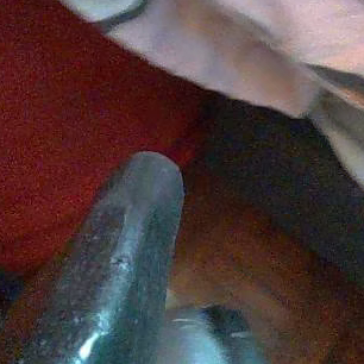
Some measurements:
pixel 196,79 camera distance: 29.0 cm.
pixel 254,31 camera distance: 23.2 cm.
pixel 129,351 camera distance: 6.7 cm.
